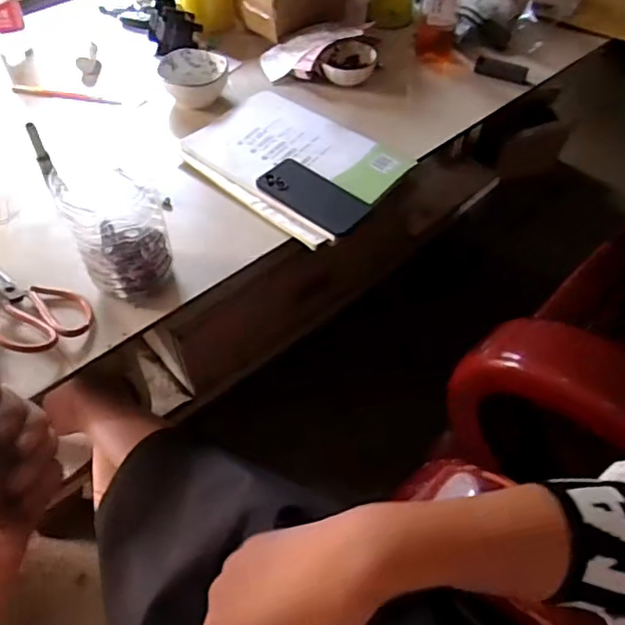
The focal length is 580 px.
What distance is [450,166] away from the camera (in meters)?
1.35

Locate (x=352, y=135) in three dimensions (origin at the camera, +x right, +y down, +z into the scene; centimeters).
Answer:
(6.0, -26.6, 87.6)

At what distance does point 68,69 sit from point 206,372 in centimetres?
57.4

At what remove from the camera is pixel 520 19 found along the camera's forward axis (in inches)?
41.76

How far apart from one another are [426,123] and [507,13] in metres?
0.35

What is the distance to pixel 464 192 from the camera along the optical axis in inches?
52.49

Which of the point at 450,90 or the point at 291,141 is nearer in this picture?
the point at 291,141

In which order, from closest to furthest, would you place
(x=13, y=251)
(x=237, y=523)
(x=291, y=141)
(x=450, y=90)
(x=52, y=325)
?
(x=237, y=523) → (x=52, y=325) → (x=13, y=251) → (x=291, y=141) → (x=450, y=90)

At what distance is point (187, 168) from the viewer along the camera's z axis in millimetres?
858

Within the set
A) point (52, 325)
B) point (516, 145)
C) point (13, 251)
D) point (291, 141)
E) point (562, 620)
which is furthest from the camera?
point (516, 145)

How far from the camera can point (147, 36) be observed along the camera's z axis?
3.406 feet

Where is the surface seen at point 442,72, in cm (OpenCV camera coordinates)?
(22.4, -41.5, 100.6)

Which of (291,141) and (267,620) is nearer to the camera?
(267,620)

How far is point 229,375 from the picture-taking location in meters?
0.98

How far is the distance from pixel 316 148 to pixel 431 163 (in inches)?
22.49

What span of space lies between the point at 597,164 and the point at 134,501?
62.16 inches

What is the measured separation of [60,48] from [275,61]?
1.270 ft

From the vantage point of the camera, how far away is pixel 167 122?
0.95m

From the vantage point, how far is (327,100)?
958 millimetres

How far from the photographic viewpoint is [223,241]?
76.2cm

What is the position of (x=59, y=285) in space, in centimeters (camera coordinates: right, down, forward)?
(-31.1, -3.3, 71.6)

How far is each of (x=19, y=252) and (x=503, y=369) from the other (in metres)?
0.61

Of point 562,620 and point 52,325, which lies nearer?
point 562,620
